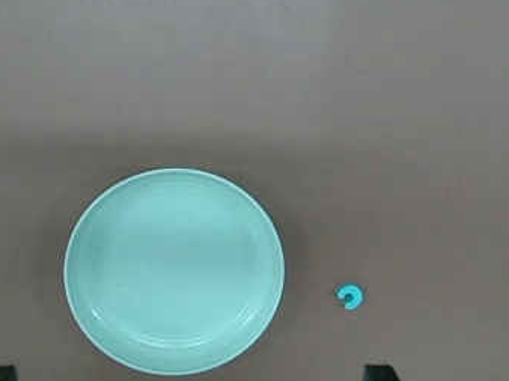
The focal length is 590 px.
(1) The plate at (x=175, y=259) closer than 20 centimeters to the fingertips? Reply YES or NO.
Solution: NO
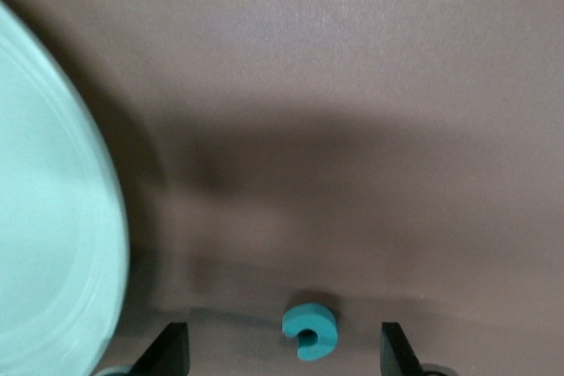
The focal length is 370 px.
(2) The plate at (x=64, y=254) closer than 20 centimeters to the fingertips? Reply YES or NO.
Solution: YES
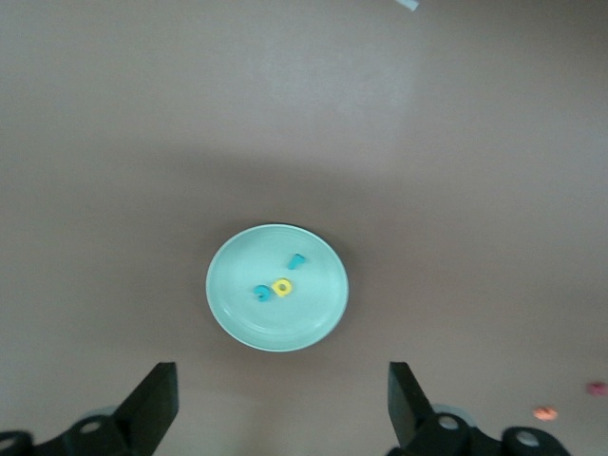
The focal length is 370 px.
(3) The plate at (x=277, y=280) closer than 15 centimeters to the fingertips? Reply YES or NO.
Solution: NO
